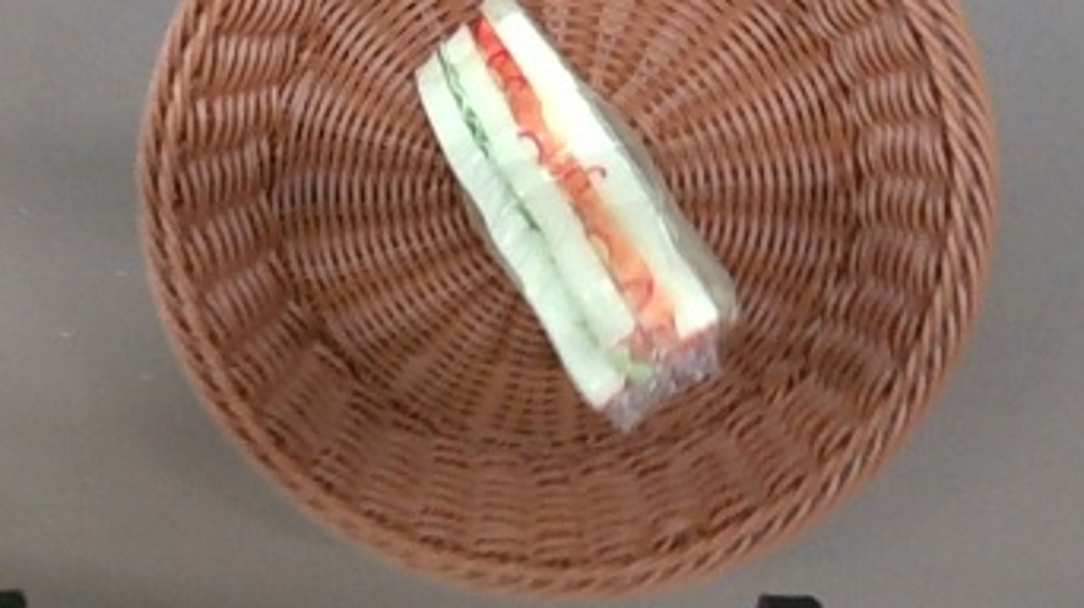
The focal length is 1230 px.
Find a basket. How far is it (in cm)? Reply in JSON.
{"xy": [331, 359], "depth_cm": 48.0}
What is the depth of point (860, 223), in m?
0.46
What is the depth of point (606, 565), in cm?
45.2
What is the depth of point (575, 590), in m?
0.45
